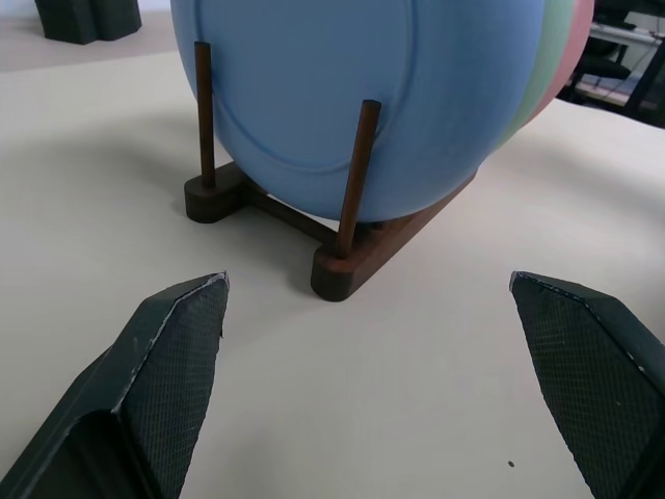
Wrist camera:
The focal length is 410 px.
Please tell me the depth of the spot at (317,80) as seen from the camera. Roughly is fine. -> 174mm.
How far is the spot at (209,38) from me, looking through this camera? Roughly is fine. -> 199mm.
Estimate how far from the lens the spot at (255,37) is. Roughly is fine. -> 183mm.
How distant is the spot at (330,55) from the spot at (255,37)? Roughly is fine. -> 41mm.
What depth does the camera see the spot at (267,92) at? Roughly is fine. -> 193mm.
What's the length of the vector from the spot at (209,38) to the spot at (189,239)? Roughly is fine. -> 102mm.
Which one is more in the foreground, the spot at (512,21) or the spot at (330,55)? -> The spot at (512,21).
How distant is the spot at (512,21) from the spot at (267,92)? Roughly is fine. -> 106mm.
